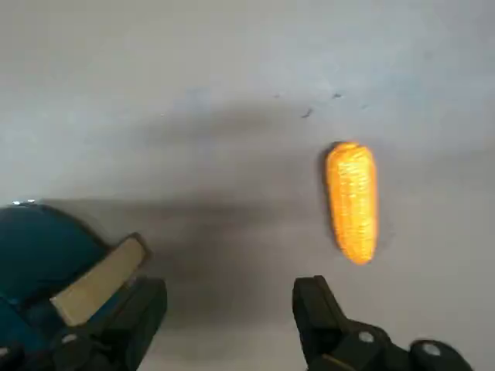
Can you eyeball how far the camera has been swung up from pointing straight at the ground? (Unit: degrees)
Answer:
16 deg
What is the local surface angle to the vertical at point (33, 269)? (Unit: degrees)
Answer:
3 deg
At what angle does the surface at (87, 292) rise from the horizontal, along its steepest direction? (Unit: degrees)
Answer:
84 deg
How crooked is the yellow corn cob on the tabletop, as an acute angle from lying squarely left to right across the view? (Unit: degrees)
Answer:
80 deg
